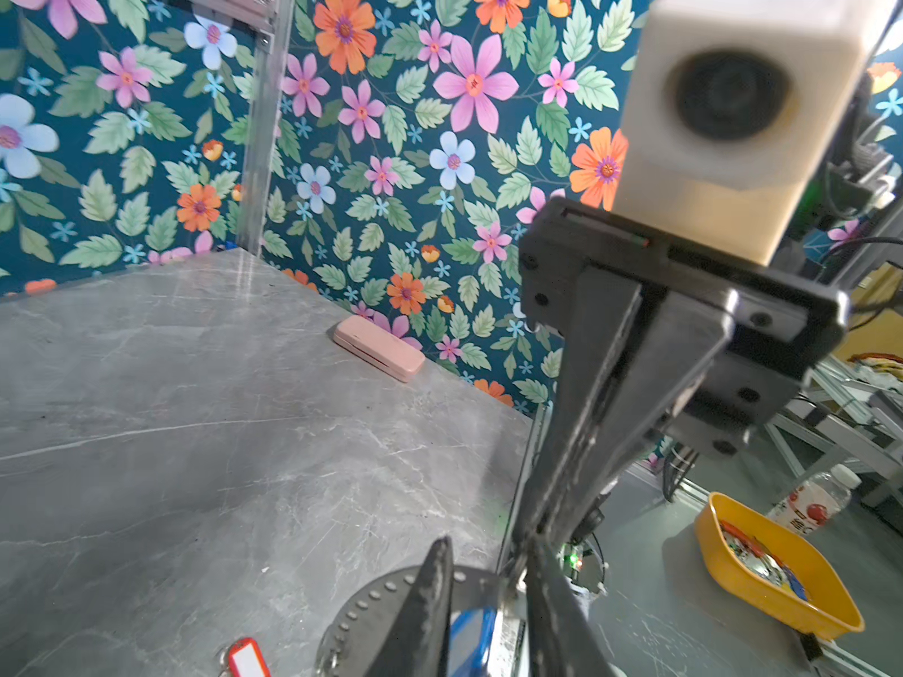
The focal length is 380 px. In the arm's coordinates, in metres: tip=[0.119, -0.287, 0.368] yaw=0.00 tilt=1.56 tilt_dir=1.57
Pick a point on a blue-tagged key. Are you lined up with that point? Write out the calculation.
Blue-tagged key: pixel (470, 636)
Spot straight below the gripper: (489, 561)
Error right in the picture ≈ -0.009 m
Error up in the picture ≈ -0.023 m
Picture right, in the arm's axes = (cos(yaw), sin(yaw)) = (cos(0.00), sin(0.00)) = (1.000, 0.000)
Picture up, in the arm's axes = (-sin(yaw), cos(yaw)) = (0.000, 1.000)
Move = error right × picture right + error up × picture up = -0.009 × (1.000, 0.000) + (-0.023) × (0.000, 1.000) = (-0.009, -0.023) m
Target = tip + move = (0.119, -0.287) + (-0.009, -0.023) = (0.110, -0.310) m
Distance to move = √((-0.009)² + (-0.023)²) = 0.025 m
Lined up (within 0.02 m)? 0.025 ≥ 0.02, so no
